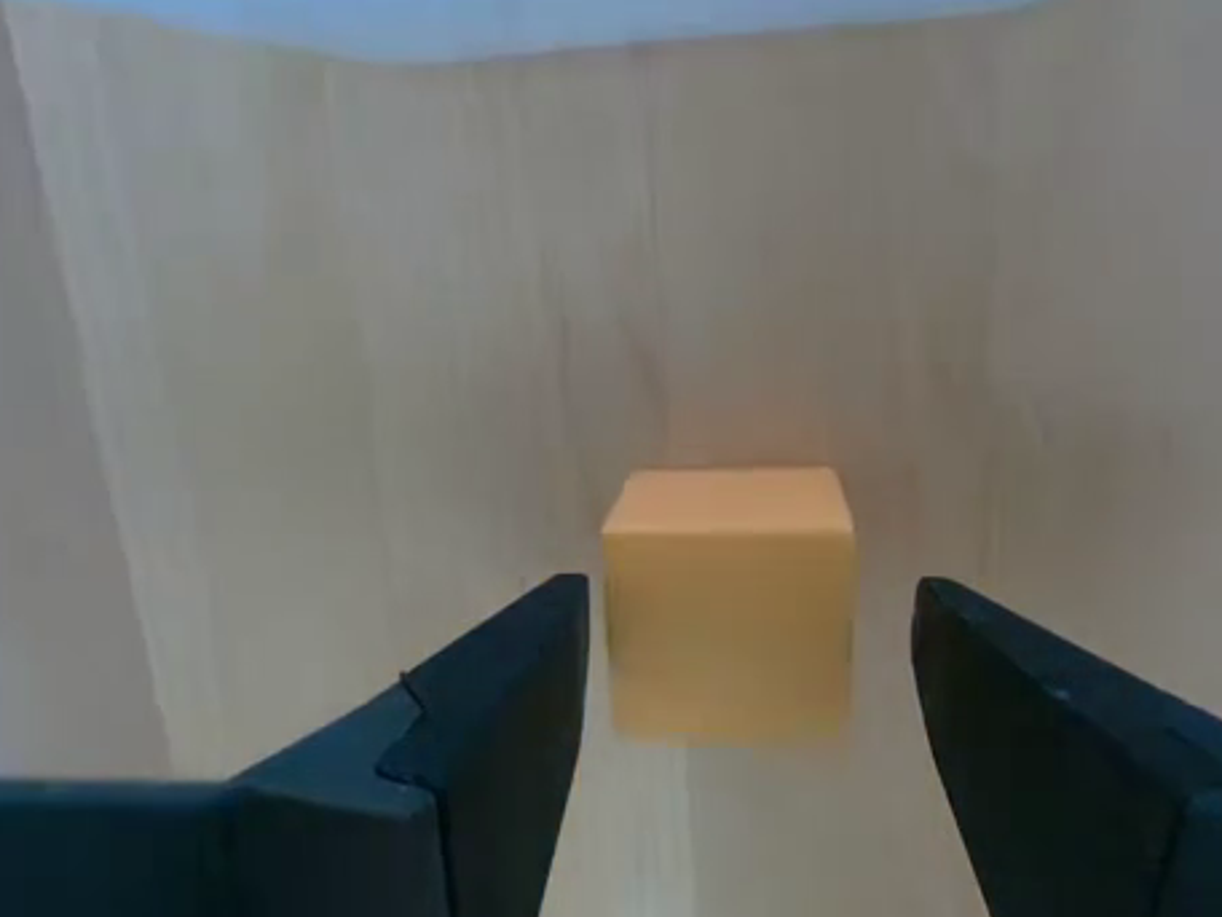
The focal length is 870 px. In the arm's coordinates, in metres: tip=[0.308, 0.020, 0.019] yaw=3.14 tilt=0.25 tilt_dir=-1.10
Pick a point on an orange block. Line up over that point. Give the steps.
Orange block: pixel (724, 599)
Going straight down, the gripper lands at: (755, 621)
Offset right in the image ≈ -0.003 m
Offset up in the image ≈ 0.004 m
Image right, in the arm's axes = (cos(yaw), sin(yaw)) = (cos(3.14), sin(3.14)) = (-1.000, 0.002)
Image up, in the arm's axes = (-sin(yaw), cos(yaw)) = (-0.002, -1.000)
Move = offset right * image right + offset up * image up = -0.003 * (-1.000, 0.002) + 0.004 * (-0.002, -1.000) = (0.003, -0.004) m
New position = tip + move = (0.308, 0.020) + (0.003, -0.004) = (0.311, 0.016) m
Distance to move = sqrt(0.003^2 + (-0.004)^2) = 0.005 m
Already lined up (within 0.02 m)? 0.005 < 0.02, so yes
